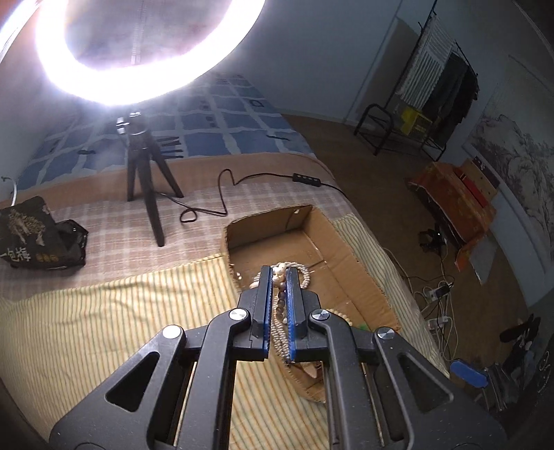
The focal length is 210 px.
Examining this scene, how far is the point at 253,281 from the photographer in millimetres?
301

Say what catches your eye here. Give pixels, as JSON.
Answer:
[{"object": "bead strand", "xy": [279, 294]}]

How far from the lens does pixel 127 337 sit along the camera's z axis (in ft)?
0.640

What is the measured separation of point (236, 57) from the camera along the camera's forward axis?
45.32 inches

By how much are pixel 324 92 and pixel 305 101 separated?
0.193 m

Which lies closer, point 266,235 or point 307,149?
point 266,235

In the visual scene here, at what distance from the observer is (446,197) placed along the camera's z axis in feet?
3.890

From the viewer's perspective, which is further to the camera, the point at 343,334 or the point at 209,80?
the point at 209,80

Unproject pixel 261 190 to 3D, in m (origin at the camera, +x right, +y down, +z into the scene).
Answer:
(-0.033, -0.059, 0.444)

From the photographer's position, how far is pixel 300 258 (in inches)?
13.75

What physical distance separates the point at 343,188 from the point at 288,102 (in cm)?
96.5

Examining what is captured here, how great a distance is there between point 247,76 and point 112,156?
50.29 inches

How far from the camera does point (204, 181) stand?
0.418 m

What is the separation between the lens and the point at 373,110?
1.772 m

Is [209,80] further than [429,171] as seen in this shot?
No

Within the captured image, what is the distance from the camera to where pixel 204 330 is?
7.0 cm

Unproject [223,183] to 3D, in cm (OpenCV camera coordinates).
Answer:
(-11.1, -7.1, 42.7)

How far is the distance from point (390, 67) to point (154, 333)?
2.455 metres
